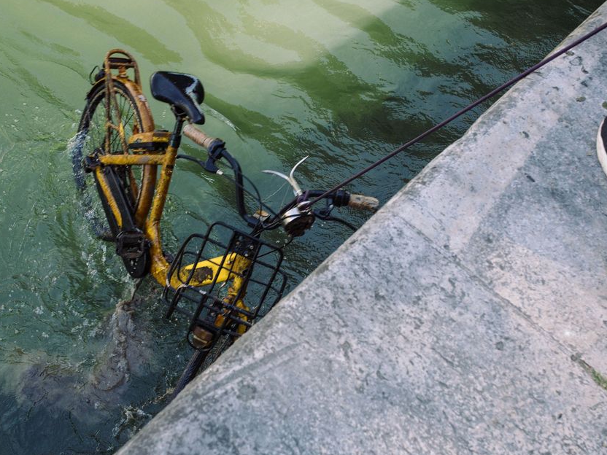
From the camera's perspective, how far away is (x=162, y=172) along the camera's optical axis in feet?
10.5

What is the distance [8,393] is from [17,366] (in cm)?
15

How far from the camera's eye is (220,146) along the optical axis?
2711 millimetres

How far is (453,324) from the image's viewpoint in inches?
100

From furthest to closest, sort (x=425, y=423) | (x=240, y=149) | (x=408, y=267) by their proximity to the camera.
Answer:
(x=240, y=149)
(x=408, y=267)
(x=425, y=423)

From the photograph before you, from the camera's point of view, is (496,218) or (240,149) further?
(240,149)

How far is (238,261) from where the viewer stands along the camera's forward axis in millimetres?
2844

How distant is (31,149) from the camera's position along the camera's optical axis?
4.37 m

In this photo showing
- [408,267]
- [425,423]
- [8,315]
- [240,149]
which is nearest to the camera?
[425,423]

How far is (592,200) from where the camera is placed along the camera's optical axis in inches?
122

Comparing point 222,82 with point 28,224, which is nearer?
point 28,224

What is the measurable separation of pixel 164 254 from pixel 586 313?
6.74ft

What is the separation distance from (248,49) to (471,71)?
1830 mm

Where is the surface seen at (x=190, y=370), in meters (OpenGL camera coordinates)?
(-0.49, -0.62, -2.83)

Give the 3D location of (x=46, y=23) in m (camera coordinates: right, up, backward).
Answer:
(-2.01, 1.59, -5.15)

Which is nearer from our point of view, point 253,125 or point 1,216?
point 1,216

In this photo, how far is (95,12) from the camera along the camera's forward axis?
17.4ft

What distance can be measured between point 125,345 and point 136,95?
1359 mm

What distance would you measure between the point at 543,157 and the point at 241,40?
9.78ft

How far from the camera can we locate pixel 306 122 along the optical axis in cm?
488

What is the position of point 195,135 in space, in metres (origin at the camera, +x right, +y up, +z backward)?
(-0.46, 0.40, -2.83)

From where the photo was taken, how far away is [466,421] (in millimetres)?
2299

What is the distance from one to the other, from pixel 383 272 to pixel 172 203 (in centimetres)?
206
